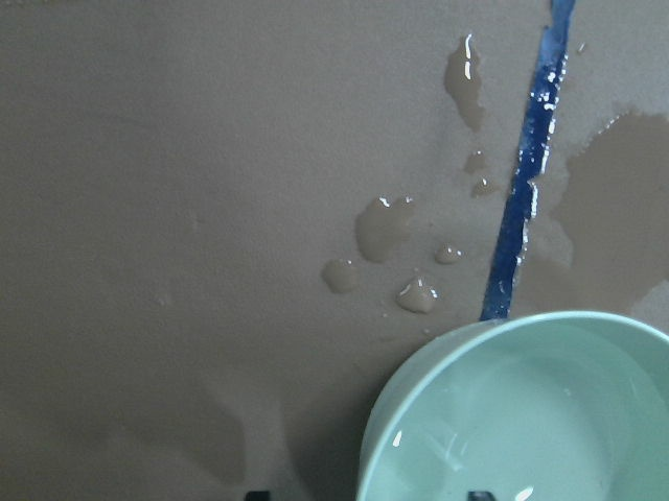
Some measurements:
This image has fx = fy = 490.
- Determine whether the point at (277, 31) is positioned at a distance of less than 29 cm from the camera. Reply YES or NO.
- YES
- please estimate depth for the point at (62, 165)
Tell me briefly.
- Roughly 15.2 cm from the viewpoint.
- Find the distance between the point at (291, 97) and the camera. Tell me briefly.
- Looks like 16.1 cm.
- What's the distance between the point at (532, 201) and the point at (271, 476)? Tell me briefly.
- Approximately 13.3 cm.
- Depth reading at the point at (271, 476)? Tell me briefly.
- That's 16.6 cm.
